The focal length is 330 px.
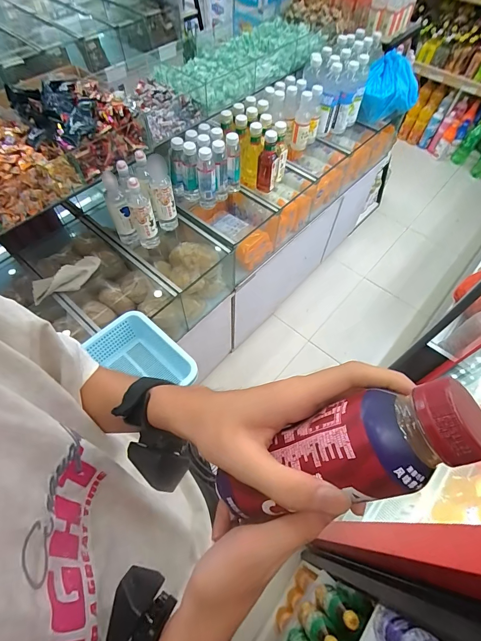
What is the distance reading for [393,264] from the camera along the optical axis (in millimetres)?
2091

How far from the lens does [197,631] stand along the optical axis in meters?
0.206

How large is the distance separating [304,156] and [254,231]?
56.5cm

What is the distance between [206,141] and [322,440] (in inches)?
41.66

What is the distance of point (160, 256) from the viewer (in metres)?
1.213

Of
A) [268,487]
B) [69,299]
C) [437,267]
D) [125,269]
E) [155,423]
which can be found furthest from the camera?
[437,267]

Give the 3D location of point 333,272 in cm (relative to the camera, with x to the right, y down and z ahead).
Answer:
(57.8, -30.0, 203.5)

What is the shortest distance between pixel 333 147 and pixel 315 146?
3.68 inches

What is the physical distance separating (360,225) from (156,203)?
5.410 ft

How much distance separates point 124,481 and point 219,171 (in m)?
0.995

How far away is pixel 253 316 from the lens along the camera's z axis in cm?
173.7

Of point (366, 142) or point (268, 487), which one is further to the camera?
point (366, 142)

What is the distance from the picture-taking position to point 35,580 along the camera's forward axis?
210mm

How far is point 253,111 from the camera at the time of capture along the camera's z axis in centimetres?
110.1

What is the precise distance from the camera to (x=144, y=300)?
1.054 metres

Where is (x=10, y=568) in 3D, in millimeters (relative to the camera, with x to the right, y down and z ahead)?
(-137, 148, 195)

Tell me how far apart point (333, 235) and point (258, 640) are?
1920mm

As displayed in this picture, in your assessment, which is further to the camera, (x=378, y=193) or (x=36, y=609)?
(x=378, y=193)

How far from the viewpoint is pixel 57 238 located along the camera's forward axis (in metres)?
1.154

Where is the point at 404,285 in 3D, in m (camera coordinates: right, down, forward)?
(1.013, -0.216, 2.024)

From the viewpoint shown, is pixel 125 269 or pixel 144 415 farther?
pixel 125 269

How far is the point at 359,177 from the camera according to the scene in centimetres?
161.1

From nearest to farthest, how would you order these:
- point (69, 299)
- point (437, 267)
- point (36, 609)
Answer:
1. point (36, 609)
2. point (69, 299)
3. point (437, 267)
